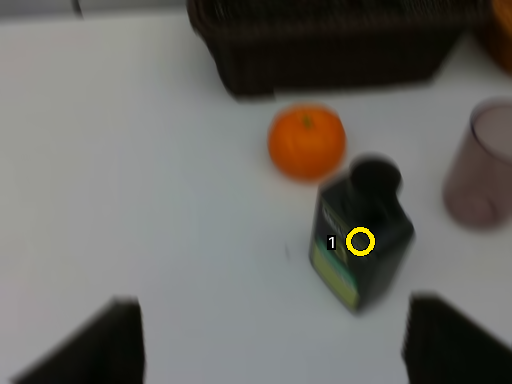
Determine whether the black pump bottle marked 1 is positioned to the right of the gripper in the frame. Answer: Yes
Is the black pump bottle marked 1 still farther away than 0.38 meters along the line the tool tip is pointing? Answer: No
